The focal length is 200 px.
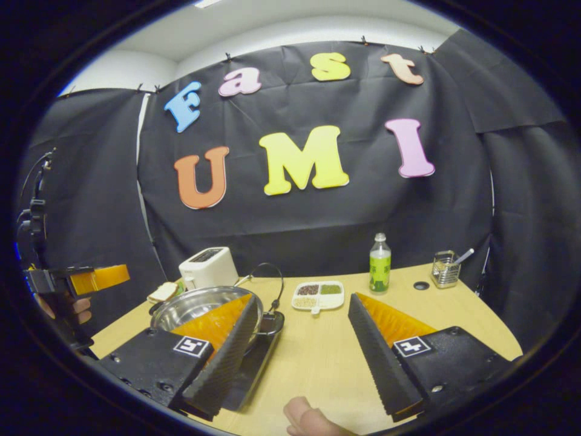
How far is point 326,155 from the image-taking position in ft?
2.464

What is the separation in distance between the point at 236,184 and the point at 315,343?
73.7 cm

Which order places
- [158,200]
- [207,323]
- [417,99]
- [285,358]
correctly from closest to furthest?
1. [207,323]
2. [285,358]
3. [417,99]
4. [158,200]

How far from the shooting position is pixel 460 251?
25.48 inches

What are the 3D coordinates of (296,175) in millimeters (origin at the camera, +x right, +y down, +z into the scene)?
(23, -201, 791)

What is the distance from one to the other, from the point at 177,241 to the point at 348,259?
86.2 centimetres

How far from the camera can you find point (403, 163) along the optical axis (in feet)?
2.208

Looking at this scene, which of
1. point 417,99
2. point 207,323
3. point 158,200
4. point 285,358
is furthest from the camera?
point 158,200

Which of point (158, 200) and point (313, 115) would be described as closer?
point (313, 115)

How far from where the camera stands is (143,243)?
819mm

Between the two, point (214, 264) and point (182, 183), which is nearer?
point (214, 264)

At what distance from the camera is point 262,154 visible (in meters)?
0.794

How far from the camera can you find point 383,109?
2.139 feet

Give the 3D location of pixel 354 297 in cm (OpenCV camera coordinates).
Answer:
(4.9, 6.9, 13.2)

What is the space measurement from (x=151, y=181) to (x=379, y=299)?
1205 millimetres

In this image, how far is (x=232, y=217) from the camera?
33.40 inches

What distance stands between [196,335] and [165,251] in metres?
1.074

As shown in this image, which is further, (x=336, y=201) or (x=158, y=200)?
(x=158, y=200)

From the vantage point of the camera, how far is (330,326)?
0.414m

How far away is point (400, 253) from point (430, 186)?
0.359 m

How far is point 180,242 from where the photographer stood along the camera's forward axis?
901 mm

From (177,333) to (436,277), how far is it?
679mm

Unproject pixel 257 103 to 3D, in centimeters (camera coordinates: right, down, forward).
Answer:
(-16.5, -61.6, 76.4)
